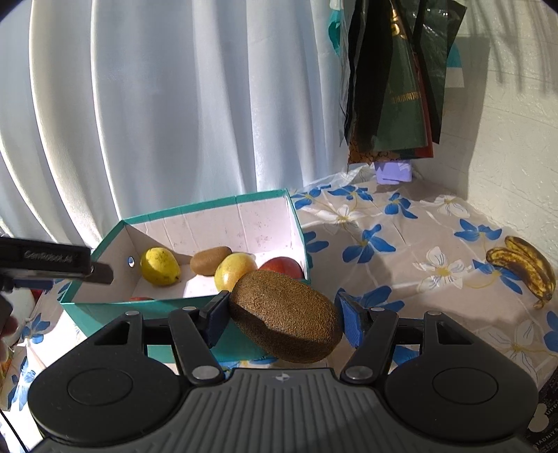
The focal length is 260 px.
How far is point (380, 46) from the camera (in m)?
0.300
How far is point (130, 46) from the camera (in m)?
0.352
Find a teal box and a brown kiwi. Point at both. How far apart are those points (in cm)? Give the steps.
Teal box: at (258, 224), depth ≈ 41.2 cm
Brown kiwi: at (285, 316), depth ≈ 11.1 cm
Offset across the image ≈ 6.6 cm
Depth offset = 41.2 - 11.1 = 30.1 cm
Straight-line distance = √(offset across the image² + depth offset²) = √(6.6² + 30.1²) = 30.8 cm
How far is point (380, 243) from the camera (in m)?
0.409
